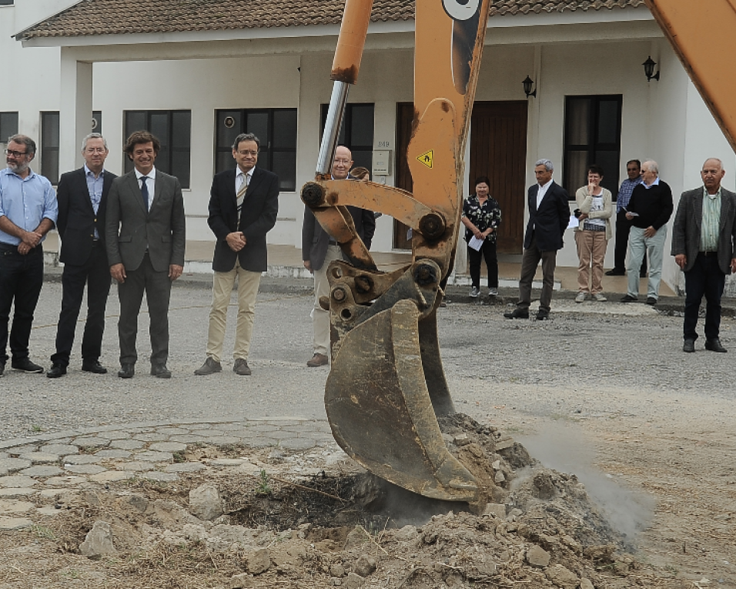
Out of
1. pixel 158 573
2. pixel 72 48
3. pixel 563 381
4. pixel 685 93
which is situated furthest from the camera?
pixel 72 48

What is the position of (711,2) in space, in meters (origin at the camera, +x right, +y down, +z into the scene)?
(1.25, -1.07, 3.67)

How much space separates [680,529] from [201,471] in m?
2.60

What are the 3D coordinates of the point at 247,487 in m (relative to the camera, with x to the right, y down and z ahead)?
(-0.63, 1.01, 5.24)

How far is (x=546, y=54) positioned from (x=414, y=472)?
15584 millimetres

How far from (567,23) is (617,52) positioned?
3.11m

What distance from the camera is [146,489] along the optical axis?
17.4ft

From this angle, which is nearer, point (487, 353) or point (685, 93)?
point (487, 353)

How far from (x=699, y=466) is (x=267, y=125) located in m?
17.4

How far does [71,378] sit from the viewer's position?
864 cm

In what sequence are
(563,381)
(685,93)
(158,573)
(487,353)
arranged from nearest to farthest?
1. (158,573)
2. (563,381)
3. (487,353)
4. (685,93)

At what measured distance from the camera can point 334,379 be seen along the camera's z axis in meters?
4.50

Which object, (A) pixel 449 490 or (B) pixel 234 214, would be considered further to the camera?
(B) pixel 234 214

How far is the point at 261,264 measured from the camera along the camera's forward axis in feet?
29.6

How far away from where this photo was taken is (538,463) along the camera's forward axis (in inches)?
217

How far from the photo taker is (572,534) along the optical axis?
14.3 ft

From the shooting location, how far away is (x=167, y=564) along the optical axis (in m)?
4.17

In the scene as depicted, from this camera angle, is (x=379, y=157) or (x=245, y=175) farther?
(x=379, y=157)

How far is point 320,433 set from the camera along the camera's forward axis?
6602 millimetres

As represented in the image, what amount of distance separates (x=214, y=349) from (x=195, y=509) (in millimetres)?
4000

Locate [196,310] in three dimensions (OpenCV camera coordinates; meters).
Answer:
(-2.37, 0.22, 13.89)

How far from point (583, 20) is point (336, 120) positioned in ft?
38.6

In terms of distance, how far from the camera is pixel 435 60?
452 centimetres
